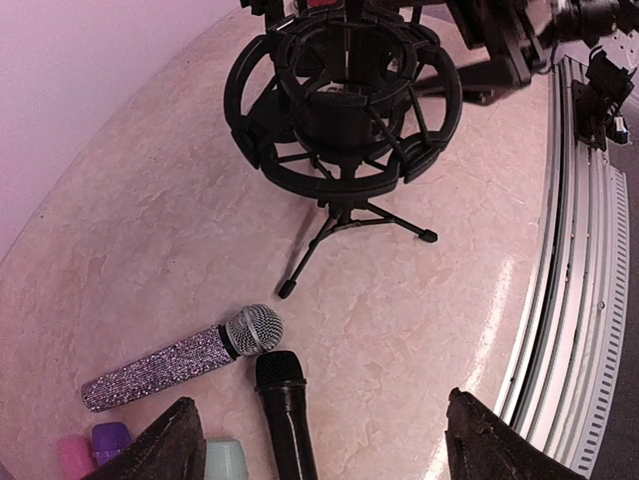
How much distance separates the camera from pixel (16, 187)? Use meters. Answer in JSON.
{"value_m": 0.396}
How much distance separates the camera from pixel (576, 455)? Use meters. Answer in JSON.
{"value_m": 0.280}
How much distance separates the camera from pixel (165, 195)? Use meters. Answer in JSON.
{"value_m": 0.448}
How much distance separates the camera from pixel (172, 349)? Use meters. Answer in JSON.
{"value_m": 0.323}
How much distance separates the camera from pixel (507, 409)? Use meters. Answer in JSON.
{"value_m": 0.321}
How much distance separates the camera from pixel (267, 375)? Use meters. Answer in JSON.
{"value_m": 0.305}
